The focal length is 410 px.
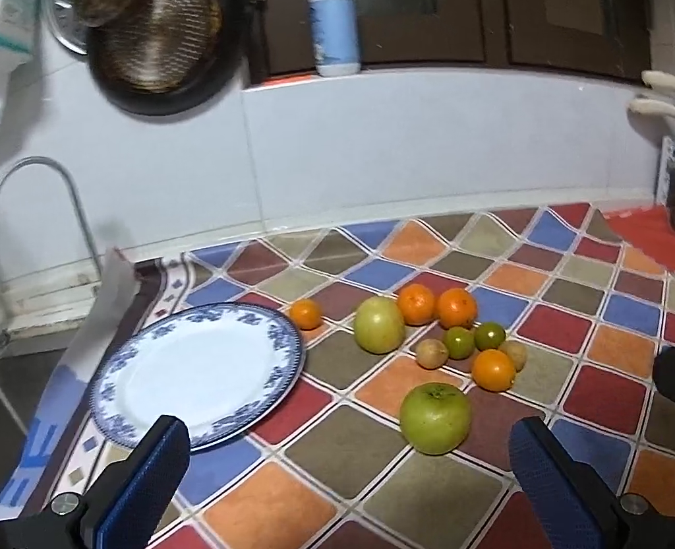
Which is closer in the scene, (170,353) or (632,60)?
(170,353)

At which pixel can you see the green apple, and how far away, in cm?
(434, 409), 24.8 cm

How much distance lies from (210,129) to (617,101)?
657 mm

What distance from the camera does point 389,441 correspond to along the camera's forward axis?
0.277m

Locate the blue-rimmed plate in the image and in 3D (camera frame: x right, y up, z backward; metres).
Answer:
[197,373], at (-0.137, -0.094, -0.368)

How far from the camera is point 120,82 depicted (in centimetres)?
42.5

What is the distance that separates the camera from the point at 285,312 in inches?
18.03

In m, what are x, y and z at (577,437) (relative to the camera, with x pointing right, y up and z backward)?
(0.180, -0.119, -0.247)

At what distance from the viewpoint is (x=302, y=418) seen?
307mm

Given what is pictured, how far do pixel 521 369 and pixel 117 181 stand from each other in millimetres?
565

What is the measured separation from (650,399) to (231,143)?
563mm

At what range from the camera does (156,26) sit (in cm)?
39.4

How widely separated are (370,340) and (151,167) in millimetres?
394

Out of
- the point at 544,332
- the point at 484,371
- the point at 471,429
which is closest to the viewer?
the point at 471,429

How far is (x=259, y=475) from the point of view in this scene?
0.259 m

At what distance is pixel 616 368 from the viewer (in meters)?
0.301

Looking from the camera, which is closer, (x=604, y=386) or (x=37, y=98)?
(x=604, y=386)

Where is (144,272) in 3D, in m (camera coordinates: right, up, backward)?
(-0.286, 0.007, -0.553)

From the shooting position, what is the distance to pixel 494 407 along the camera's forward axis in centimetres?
29.1
